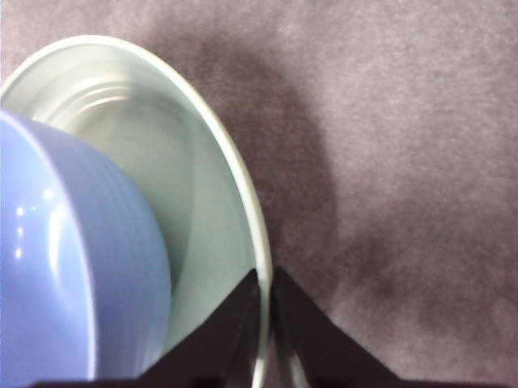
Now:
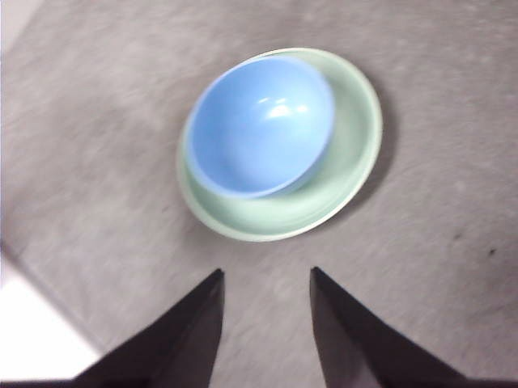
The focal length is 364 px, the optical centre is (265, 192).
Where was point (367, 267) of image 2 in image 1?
out of view
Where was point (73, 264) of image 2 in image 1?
out of view
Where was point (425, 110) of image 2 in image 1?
[357, 120]
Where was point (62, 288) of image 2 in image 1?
out of view
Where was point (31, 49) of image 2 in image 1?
out of view
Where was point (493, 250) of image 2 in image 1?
out of view
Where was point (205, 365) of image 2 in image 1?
on the gripper
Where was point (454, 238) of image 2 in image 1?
out of view
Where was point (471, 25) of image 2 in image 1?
out of view
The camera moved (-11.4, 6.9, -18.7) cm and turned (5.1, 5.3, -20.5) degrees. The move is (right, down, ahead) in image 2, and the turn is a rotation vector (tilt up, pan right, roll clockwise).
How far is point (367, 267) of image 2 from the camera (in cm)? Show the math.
In image 1: out of view, so can't triangulate
Depth: about 29.4 cm
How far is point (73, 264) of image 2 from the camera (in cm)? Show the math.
In image 1: out of view, so can't triangulate
Depth: about 41.6 cm
